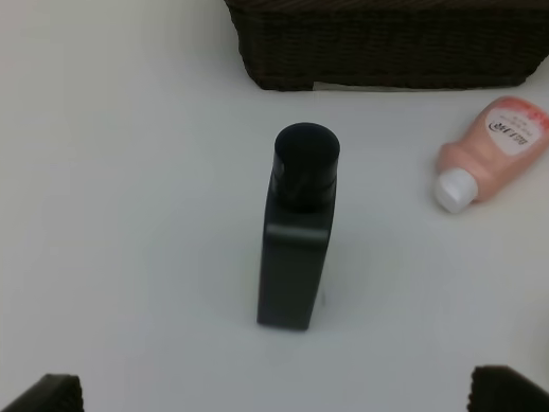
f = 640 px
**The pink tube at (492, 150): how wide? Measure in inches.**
1.9 inches.

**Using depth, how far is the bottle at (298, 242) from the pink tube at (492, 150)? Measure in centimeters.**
21.5 centimeters.

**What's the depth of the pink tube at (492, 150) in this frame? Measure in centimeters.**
46.2 centimeters.

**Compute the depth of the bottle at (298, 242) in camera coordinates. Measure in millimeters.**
318 millimeters.

